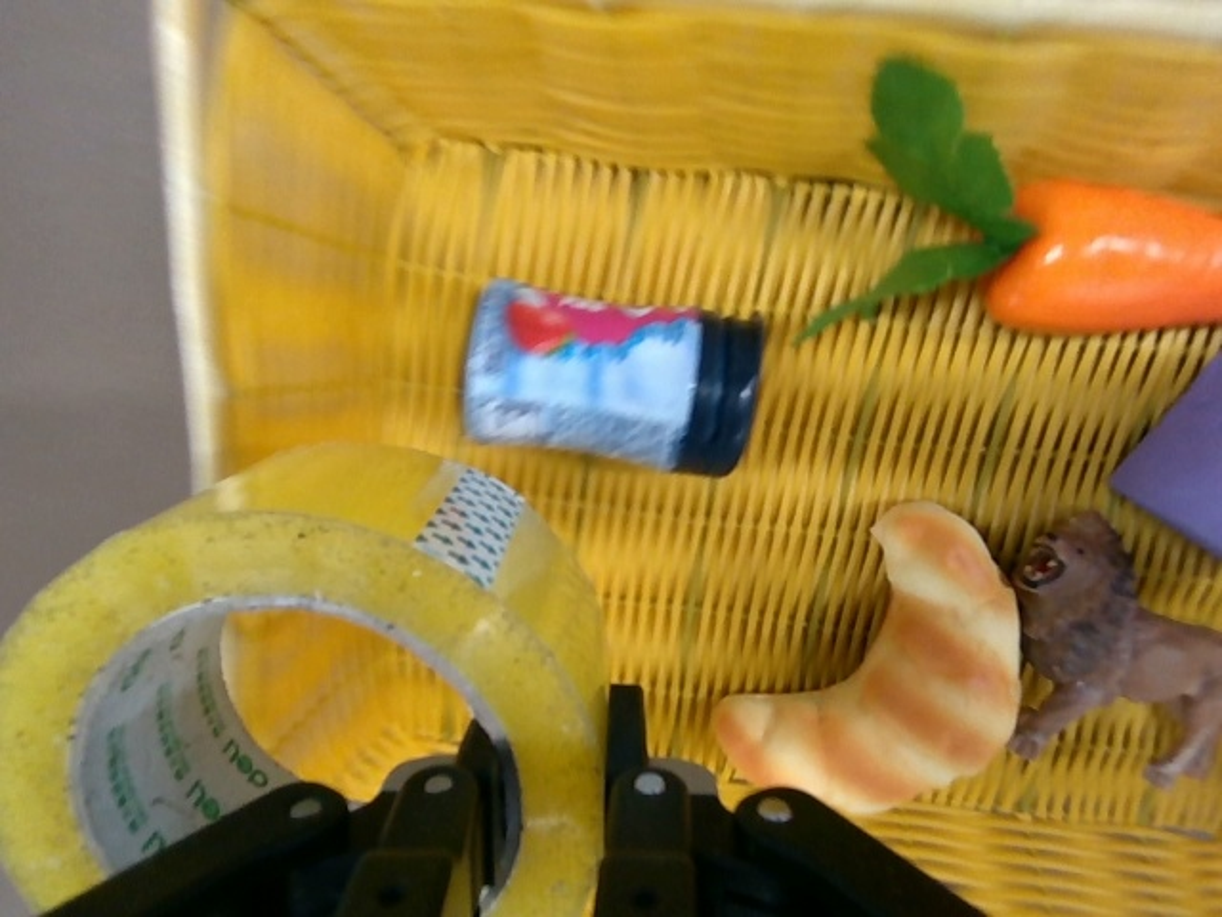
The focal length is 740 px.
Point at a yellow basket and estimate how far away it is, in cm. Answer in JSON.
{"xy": [375, 157], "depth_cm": 21.9}
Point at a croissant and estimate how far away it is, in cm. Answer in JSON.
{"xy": [927, 711], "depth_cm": 23.8}
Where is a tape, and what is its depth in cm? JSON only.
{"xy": [277, 677], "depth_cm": 23.5}
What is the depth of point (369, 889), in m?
0.087
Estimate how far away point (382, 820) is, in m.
0.116
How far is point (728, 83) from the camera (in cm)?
18.6
